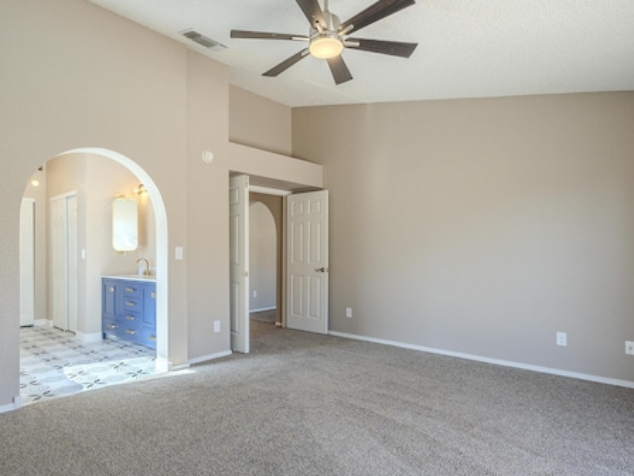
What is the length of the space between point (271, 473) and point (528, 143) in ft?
13.3

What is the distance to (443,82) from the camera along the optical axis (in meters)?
4.55

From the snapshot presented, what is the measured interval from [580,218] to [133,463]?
14.3ft

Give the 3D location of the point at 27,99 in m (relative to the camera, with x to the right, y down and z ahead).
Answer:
(-2.22, -1.06, 3.15)

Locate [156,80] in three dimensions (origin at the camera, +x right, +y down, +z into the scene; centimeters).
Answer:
(-156, -152, 406)

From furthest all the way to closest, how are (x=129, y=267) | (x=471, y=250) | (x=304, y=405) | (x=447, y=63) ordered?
(x=129, y=267) → (x=471, y=250) → (x=447, y=63) → (x=304, y=405)

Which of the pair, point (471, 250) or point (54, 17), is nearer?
point (54, 17)

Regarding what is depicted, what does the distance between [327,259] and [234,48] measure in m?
2.95

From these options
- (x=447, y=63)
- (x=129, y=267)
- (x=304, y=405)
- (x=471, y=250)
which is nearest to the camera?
(x=304, y=405)

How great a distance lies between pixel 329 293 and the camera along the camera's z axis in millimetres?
6024

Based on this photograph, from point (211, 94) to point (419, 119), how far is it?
247 centimetres

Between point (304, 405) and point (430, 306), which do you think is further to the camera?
point (430, 306)

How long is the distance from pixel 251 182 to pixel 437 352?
3.14 meters

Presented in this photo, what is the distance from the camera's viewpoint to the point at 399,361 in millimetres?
4667

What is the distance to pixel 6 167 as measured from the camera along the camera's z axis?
3.02 metres

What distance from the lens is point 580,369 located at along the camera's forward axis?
432cm

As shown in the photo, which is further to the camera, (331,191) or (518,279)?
(331,191)

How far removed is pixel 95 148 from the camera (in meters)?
3.59

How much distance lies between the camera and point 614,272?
4.19 m

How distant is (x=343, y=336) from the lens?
5835 millimetres

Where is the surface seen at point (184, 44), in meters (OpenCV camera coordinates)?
(-1.34, -1.95, 4.27)

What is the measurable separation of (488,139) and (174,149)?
3.37m

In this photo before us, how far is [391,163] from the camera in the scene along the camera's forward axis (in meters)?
5.52
